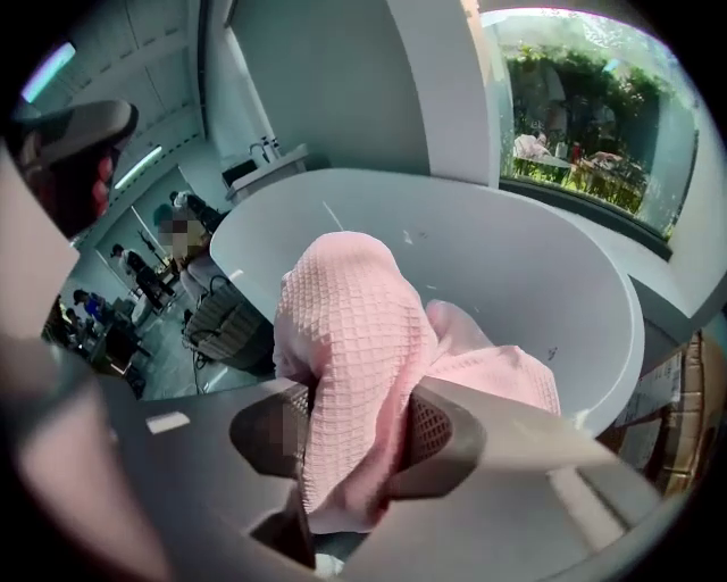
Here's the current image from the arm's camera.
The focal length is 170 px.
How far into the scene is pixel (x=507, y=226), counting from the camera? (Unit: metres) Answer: 0.367
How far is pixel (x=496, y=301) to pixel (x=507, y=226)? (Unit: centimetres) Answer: 24.6
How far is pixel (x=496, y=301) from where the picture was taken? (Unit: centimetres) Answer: 48.1
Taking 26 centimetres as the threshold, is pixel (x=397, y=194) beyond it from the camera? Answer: yes
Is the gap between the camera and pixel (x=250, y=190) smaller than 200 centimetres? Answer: yes
